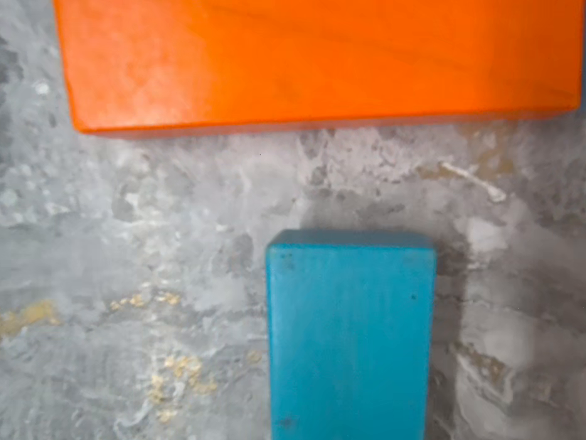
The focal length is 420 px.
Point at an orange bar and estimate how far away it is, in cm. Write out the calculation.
Location: (420, 19)
Endpoints: (60, 38), (582, 12)
Apparent size = sqrt((582 - 60)^2 + (38 - 12)^2) = 523 px
True size ≈ 8.7 cm
Distance from the camera = focal length * true size / apparent size = 420 * 8.7 / 523 = 7.0 cm
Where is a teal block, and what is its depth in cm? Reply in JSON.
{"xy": [349, 283], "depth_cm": 7.3}
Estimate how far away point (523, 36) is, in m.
0.070
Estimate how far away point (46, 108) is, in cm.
8.7
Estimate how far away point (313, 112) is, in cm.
7.3
